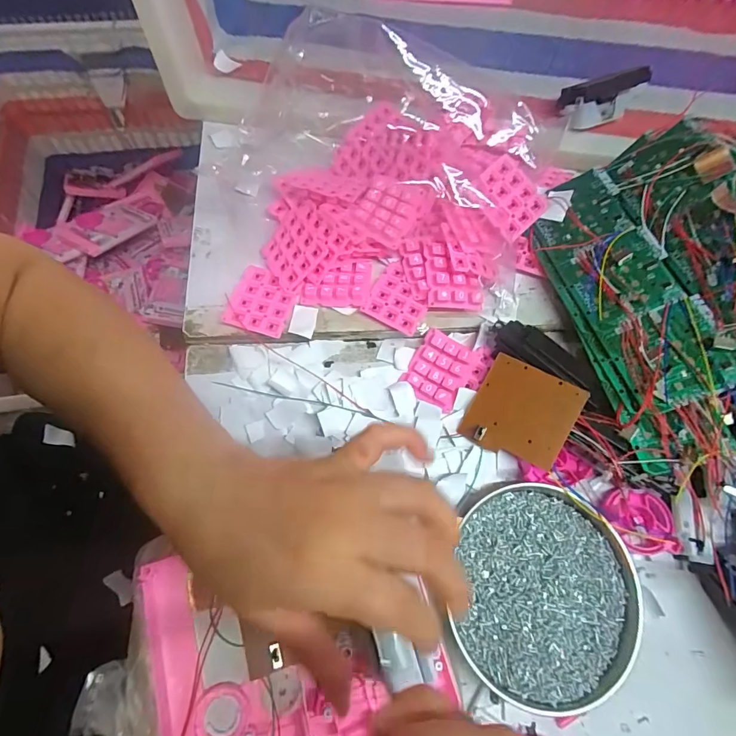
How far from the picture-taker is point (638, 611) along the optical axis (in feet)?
0.964

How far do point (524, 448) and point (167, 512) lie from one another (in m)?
0.250

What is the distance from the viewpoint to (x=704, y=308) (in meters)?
0.318

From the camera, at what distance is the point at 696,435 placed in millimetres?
306

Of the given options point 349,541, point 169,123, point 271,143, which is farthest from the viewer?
point 169,123

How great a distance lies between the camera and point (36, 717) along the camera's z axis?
0.999ft

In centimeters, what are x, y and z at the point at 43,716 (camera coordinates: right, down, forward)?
(-23.4, 25.1, 30.6)

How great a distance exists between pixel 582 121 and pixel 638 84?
0.065 m

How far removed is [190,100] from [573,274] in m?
0.412

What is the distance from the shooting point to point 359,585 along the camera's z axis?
0.585 feet

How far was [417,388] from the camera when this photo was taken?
356 millimetres

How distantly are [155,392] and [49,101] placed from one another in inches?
44.82

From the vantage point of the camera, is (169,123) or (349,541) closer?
(349,541)

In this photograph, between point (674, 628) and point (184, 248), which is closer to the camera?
point (674, 628)

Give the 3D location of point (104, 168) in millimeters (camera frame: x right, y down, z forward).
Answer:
(-710, -536, 1145)

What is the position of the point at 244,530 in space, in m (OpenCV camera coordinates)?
(-0.054, 0.071, 0.187)

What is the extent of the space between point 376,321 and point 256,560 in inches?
8.93

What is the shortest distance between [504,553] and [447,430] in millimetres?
99

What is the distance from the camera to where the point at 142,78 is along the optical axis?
38.22 inches

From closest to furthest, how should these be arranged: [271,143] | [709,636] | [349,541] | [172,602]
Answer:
[349,541] → [172,602] → [709,636] → [271,143]

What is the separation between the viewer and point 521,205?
0.365 metres

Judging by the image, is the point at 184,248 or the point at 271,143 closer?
the point at 271,143

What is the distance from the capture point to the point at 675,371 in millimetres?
312
